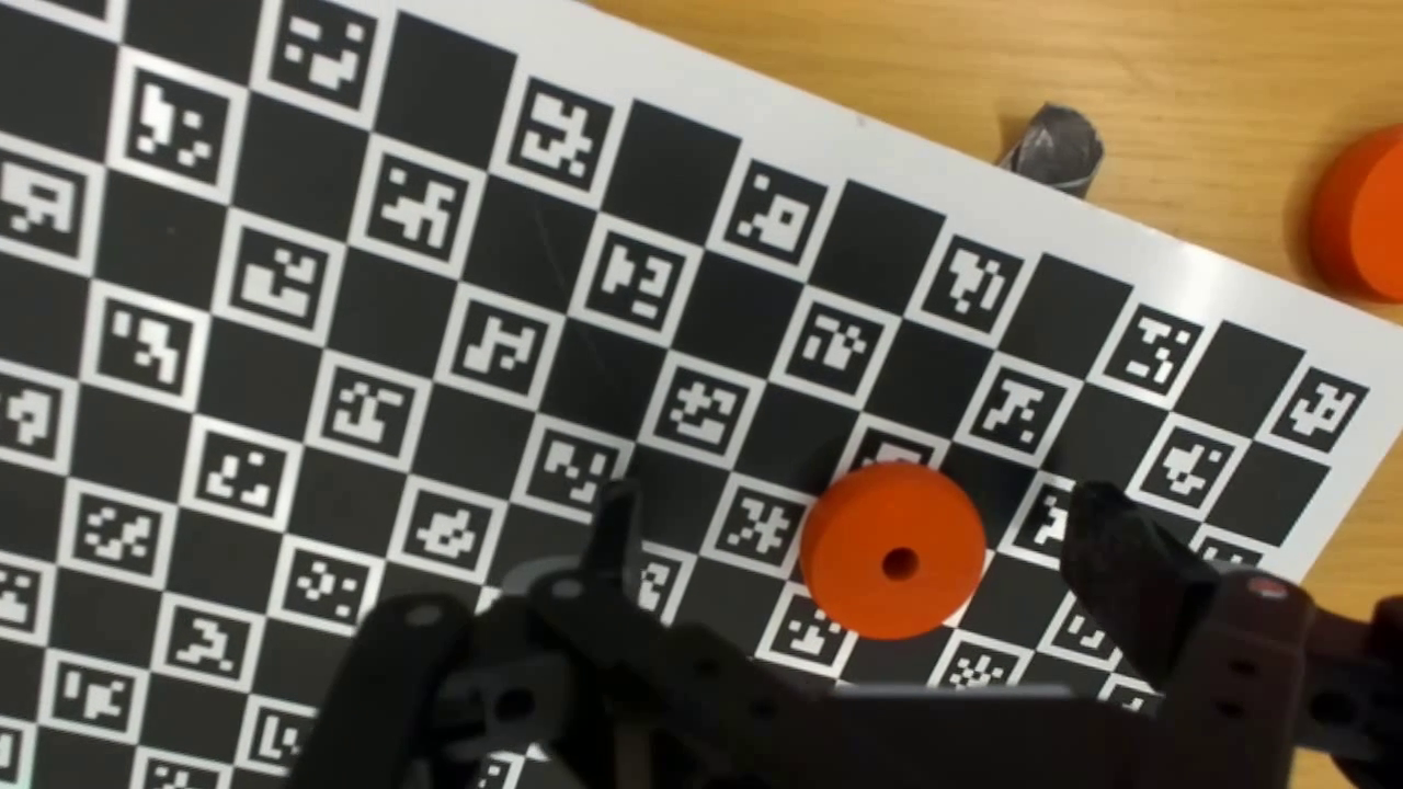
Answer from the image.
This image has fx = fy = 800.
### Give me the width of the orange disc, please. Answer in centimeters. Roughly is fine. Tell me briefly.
Maybe 4 centimeters.

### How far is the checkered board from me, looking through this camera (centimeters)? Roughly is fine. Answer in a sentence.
The depth is 15 centimeters.

